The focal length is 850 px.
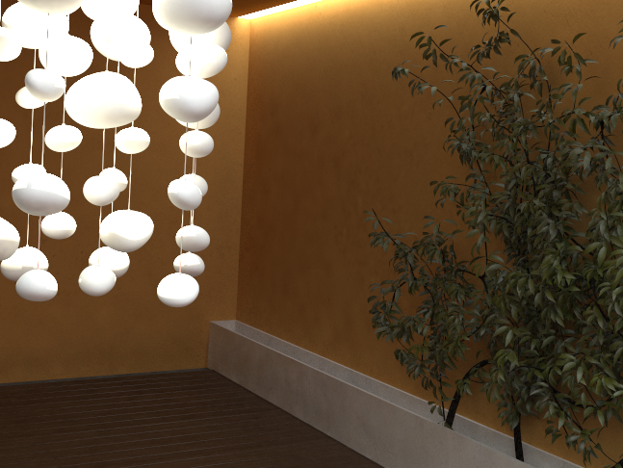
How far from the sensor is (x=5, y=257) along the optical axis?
5.53 feet

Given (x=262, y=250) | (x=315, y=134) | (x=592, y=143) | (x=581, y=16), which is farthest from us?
(x=262, y=250)

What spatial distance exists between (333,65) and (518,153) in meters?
2.13

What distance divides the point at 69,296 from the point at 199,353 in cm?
126

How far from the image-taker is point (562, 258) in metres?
4.03

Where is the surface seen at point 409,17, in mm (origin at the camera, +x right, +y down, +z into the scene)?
(618, -1363, 5365)

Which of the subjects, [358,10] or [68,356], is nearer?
[358,10]

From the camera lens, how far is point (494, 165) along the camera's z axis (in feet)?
14.2

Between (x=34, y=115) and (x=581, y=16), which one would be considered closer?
(x=581, y=16)

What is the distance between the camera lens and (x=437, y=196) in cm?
515

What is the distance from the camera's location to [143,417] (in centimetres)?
581

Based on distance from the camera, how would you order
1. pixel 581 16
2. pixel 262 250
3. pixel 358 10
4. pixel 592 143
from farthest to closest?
pixel 262 250, pixel 358 10, pixel 581 16, pixel 592 143

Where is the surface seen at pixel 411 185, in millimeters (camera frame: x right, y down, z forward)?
(621, -305, 5357)

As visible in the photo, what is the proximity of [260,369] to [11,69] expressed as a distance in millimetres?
2937

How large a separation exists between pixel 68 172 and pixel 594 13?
4.08 m

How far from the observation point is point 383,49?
5.60 meters

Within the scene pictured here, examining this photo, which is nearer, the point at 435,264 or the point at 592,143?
the point at 592,143

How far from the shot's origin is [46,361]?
661 centimetres

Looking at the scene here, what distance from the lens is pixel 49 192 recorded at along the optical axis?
1542mm

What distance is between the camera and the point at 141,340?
6999 mm

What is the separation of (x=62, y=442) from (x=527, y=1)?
3717mm

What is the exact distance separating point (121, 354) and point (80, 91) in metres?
5.50

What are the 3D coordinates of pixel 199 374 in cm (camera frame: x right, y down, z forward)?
(-92, 115, 706)
